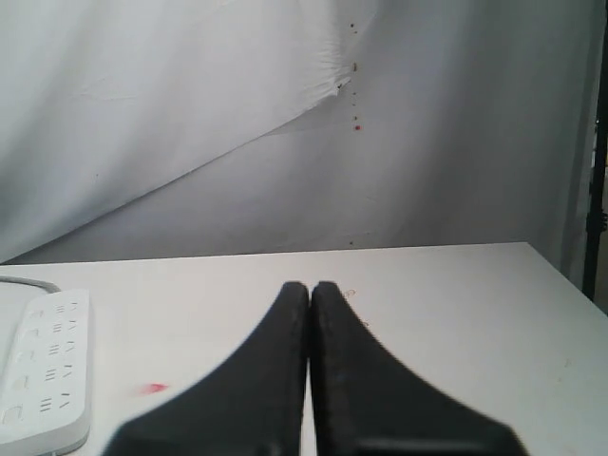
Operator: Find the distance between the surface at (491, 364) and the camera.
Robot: It's roughly 46.4 cm from the lens.
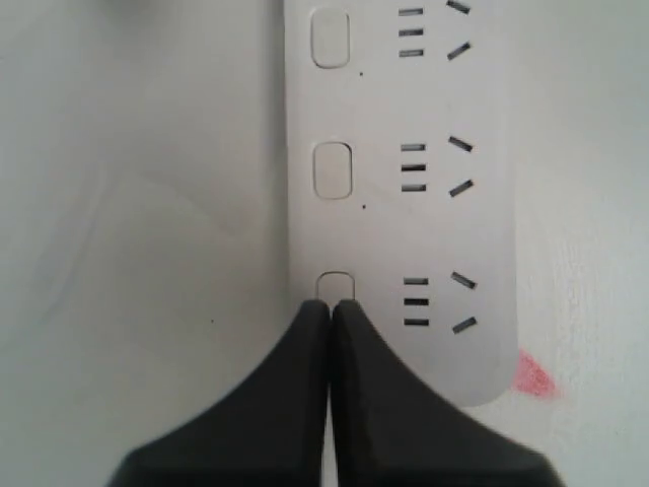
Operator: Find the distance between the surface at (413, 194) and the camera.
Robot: It's roughly 15.6 cm from the lens.
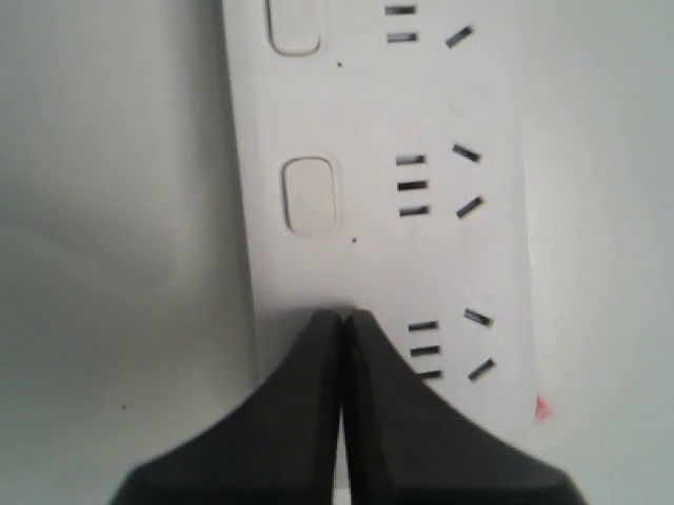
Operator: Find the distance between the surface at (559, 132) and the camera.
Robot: It's roughly 16.0 cm from the lens.
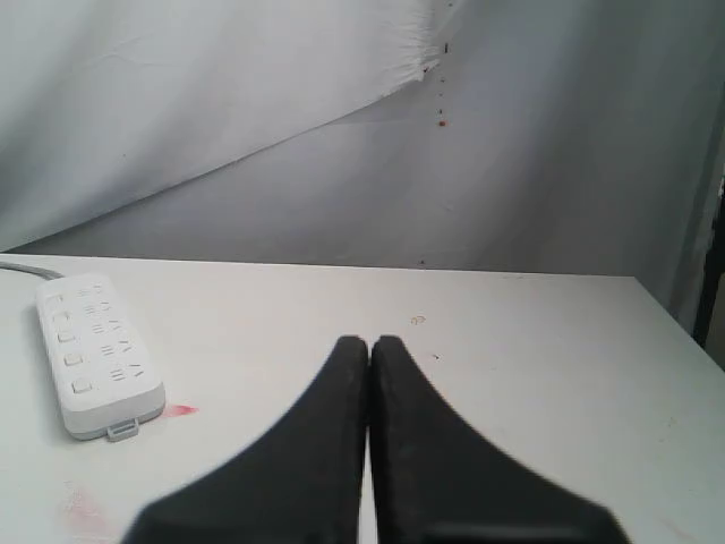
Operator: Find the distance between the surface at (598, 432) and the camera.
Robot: It's roughly 44.6 cm from the lens.
